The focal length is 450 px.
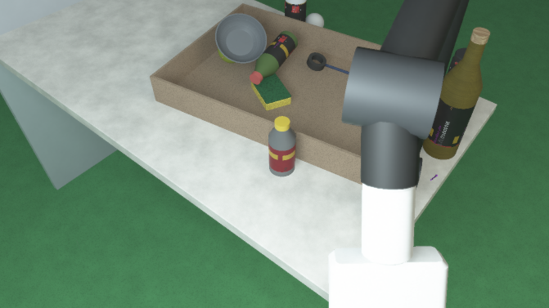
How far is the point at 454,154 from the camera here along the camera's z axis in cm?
98.2

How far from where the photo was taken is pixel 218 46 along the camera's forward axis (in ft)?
3.678

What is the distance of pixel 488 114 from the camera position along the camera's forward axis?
1.084 meters

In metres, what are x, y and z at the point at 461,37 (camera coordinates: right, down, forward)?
(1.048, -0.658, 2.472)

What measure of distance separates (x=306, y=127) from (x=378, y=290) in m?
0.712

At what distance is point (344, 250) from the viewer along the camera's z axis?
1.259 ft

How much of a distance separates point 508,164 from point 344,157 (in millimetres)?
1228

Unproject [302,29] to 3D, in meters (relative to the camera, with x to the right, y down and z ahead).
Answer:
(0.078, -0.348, 1.248)

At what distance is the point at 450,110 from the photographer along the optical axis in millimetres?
886

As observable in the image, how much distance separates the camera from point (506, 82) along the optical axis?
7.194 ft

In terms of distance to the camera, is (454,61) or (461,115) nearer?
(461,115)

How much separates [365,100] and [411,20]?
0.084m

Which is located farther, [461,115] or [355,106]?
[461,115]

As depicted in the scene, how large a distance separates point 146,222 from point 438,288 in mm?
1423

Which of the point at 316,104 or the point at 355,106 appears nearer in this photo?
the point at 355,106

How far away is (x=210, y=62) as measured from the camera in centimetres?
123.0

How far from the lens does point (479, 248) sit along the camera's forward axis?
155.1cm
